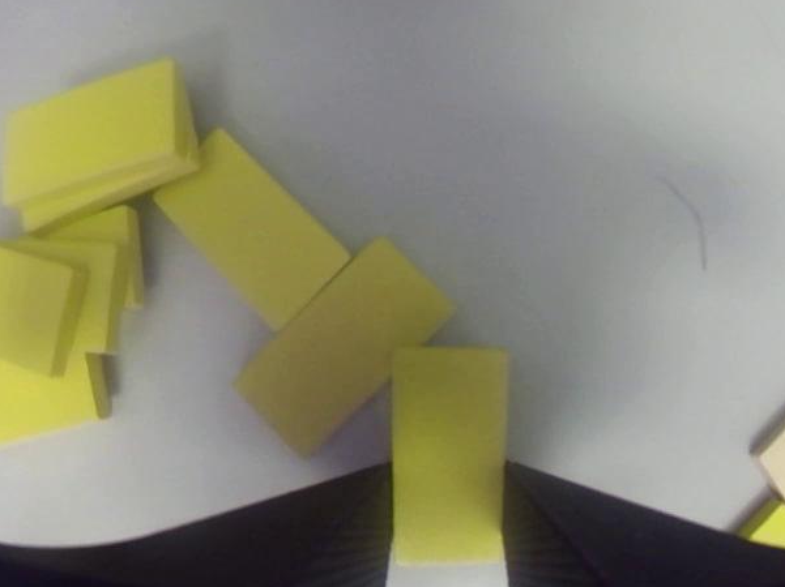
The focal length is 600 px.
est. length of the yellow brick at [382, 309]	4.2cm
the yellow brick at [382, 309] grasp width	2.1cm
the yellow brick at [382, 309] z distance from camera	11.4cm
